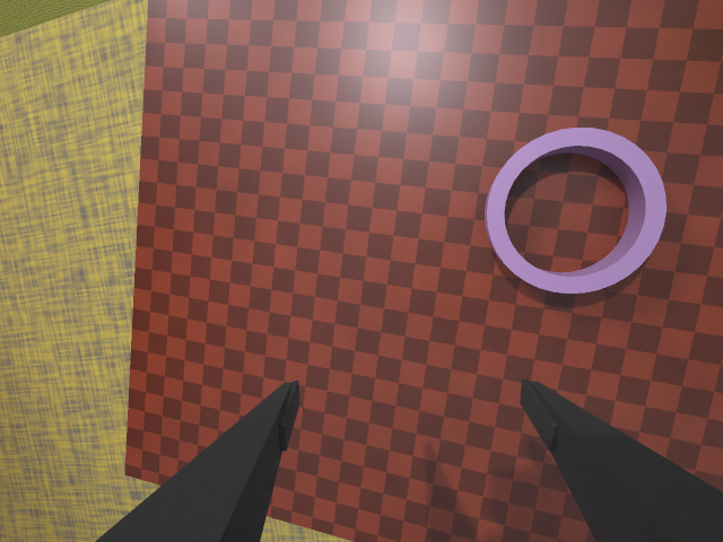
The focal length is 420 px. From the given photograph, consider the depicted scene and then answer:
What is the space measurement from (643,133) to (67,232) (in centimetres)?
43.8

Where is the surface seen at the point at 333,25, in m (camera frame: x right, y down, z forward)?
(-0.019, -0.170, 0.289)

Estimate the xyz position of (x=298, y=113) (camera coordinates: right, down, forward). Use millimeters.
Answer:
(-45, -113, 301)

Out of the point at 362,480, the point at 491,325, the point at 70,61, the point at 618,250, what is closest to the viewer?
the point at 618,250

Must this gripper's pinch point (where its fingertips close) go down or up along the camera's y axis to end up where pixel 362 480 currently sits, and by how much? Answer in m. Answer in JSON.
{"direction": "down", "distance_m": 0.126}

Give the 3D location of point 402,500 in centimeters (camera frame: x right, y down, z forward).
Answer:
(3.1, 17.2, 31.3)

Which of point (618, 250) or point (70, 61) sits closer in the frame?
point (618, 250)

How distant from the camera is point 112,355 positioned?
36.0cm

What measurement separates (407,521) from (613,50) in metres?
0.347

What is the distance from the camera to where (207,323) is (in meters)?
0.335

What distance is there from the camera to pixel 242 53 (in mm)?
306

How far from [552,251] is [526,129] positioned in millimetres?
80

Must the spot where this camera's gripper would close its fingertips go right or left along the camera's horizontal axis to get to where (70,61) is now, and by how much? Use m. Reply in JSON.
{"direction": "left", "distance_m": 0.250}

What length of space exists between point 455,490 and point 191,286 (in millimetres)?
254

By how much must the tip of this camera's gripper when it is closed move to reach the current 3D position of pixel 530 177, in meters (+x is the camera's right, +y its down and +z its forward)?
(0.096, -0.094, 0.152)

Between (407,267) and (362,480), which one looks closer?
(407,267)

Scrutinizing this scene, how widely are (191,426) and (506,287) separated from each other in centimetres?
27.5

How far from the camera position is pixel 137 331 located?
351 millimetres

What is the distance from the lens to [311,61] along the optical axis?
0.968 feet

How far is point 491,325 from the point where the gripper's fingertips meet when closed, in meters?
0.183

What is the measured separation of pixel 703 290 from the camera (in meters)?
0.255

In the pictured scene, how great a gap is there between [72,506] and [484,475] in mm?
373

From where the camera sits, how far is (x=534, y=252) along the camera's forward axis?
27.4 centimetres

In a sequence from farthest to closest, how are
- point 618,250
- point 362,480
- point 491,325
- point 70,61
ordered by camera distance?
point 70,61 > point 362,480 > point 491,325 > point 618,250

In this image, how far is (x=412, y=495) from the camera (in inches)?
12.22

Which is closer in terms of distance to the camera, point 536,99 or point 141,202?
point 536,99

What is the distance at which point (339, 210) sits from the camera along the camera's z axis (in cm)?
30.1
